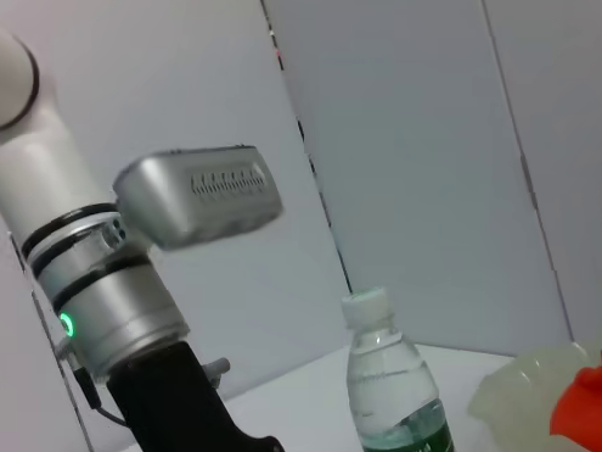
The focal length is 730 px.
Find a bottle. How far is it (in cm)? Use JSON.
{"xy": [398, 412], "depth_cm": 47.0}
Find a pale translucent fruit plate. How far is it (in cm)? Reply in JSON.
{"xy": [516, 397], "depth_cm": 60.4}
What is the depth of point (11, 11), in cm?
87.3
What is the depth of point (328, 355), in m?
1.056
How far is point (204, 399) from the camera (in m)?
0.410
